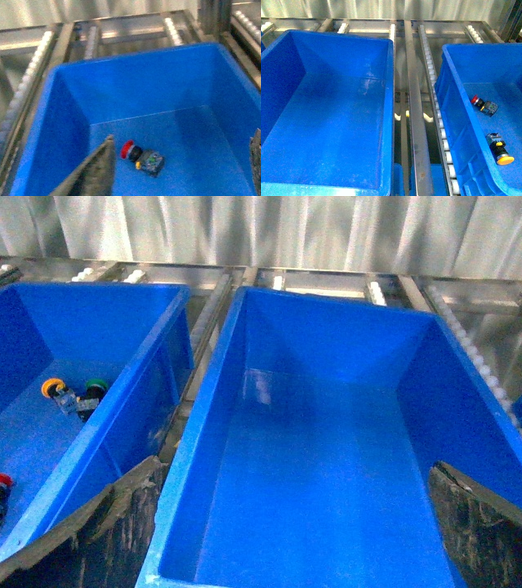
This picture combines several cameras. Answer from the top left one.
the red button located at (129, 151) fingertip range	38.9 centimeters
